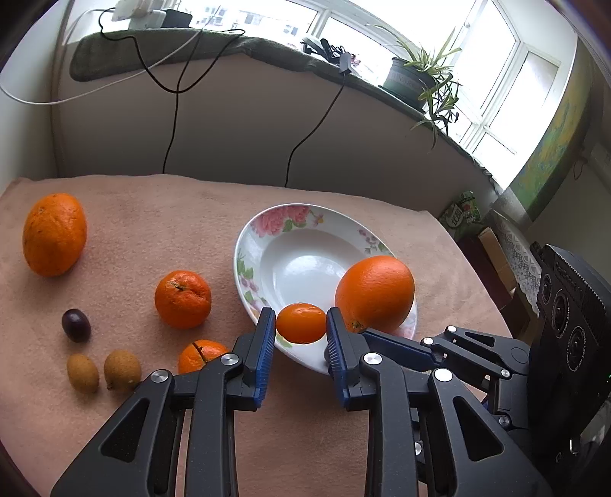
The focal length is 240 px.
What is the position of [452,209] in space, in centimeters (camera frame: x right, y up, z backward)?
(58.7, 17.3, -76.0)

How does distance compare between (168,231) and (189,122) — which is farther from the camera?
(189,122)

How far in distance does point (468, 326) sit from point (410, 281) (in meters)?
0.202

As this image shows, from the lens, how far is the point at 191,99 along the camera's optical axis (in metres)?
0.283

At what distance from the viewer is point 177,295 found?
5.25 inches

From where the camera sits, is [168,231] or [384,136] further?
[384,136]

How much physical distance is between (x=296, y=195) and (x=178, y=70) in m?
0.280

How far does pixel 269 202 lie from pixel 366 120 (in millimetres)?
307

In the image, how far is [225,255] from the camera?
0.675 feet

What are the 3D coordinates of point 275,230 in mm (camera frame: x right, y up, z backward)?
(-24, 23, -221)

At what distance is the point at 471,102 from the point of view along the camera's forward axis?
1195mm

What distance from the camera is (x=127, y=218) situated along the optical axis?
0.608 ft

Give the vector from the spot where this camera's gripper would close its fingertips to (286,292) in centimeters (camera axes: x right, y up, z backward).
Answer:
(-1.2, 0.3, -6.9)

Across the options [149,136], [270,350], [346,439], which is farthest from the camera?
[149,136]

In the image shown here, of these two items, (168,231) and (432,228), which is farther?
(432,228)

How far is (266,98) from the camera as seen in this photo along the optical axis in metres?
0.327

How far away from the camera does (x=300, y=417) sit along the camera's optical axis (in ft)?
0.437

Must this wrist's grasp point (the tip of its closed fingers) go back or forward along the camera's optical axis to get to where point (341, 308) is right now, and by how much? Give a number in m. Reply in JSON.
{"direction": "forward", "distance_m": 0.044}

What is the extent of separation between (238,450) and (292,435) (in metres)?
0.038

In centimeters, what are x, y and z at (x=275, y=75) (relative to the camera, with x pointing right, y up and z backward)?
(-4.2, 29.2, -30.1)

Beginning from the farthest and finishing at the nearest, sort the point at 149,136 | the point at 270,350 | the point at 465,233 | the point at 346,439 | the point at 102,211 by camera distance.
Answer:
the point at 465,233, the point at 149,136, the point at 102,211, the point at 346,439, the point at 270,350

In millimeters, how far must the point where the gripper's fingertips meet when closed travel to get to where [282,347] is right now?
26

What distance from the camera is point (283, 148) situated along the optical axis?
414 mm

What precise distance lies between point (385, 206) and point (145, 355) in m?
0.416

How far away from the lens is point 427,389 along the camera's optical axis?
0.063 meters

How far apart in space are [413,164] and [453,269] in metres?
0.333

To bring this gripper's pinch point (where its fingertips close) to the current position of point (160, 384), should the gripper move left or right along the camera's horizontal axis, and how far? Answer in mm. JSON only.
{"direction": "left", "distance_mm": 47}
